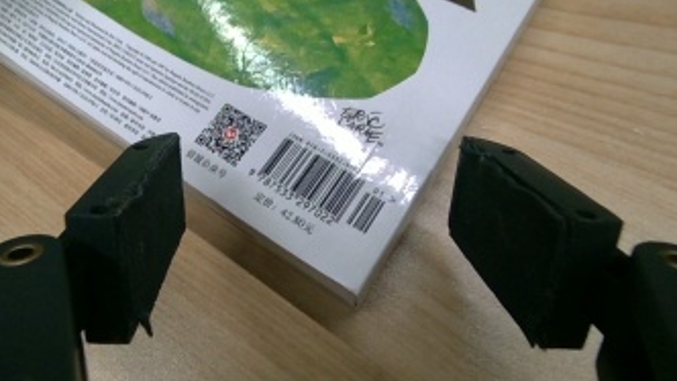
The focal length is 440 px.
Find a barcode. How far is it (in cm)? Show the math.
Pixel: (298, 170)
Edges: (274, 155), (350, 202)
Span in pixels = sqrt((350 - 274)^2 + (202 - 155)^2) = 89 px
Real span: about 2.3 cm
Depth = focal length * real span / span in pixels = 440 * 2.3 / 89 = 11.4 cm
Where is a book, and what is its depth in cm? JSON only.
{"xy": [286, 33], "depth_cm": 13.5}
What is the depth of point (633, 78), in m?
0.133
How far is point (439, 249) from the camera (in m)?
0.115
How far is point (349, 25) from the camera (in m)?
0.134
